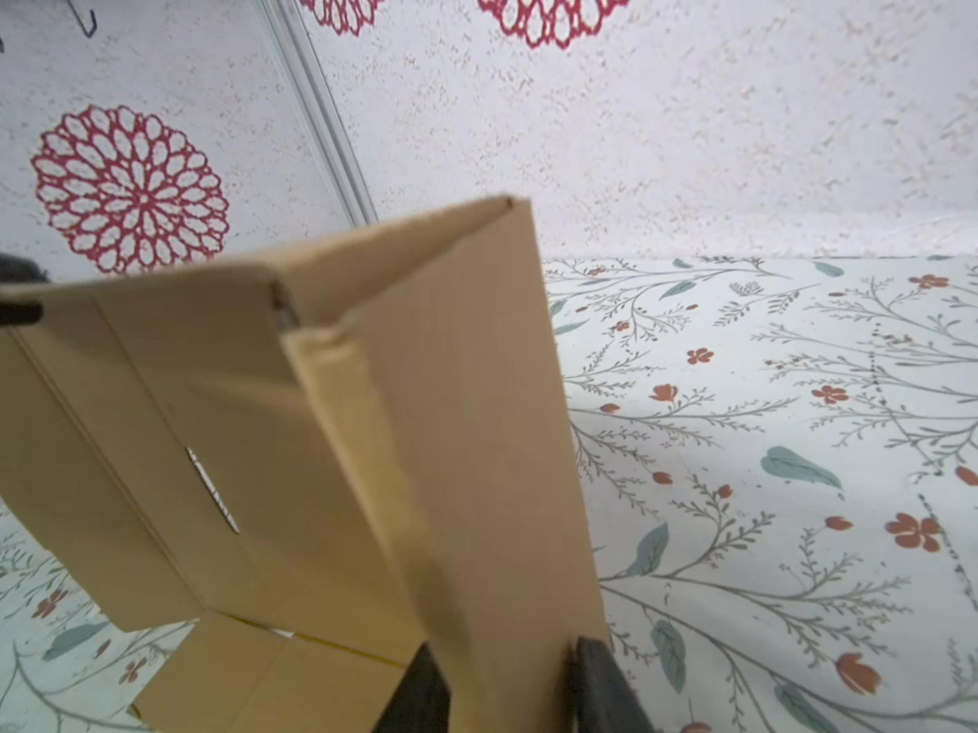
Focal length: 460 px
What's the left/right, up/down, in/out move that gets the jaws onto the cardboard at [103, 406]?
14 cm to the left, then 2 cm up, then 8 cm forward
